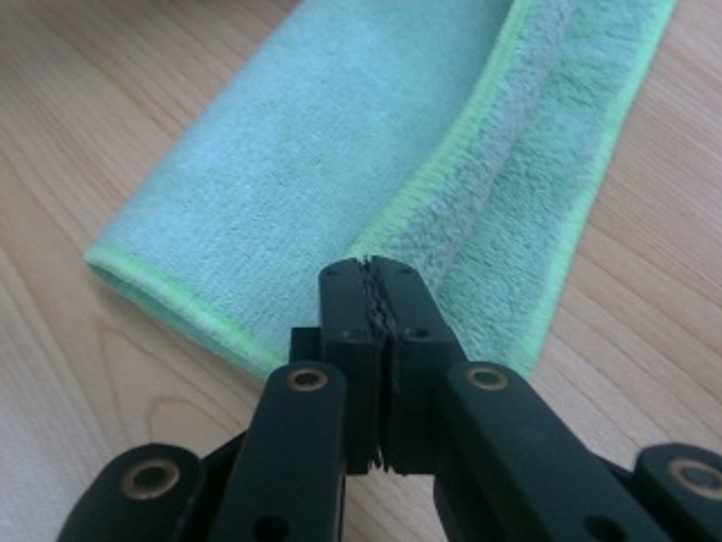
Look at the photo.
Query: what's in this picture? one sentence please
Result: a black robot gripper with its fingers together is in front of a folded blue-green cloth with bright green edging, lying on a light wood-grain surface.
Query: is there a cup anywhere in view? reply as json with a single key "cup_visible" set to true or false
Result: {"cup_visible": false}
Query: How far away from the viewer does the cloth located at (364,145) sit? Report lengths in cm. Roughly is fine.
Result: 16 cm
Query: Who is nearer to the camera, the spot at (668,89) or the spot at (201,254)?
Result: the spot at (201,254)
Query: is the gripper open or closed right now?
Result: closed, or very nearly
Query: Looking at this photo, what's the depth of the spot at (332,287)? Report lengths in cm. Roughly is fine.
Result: 9 cm
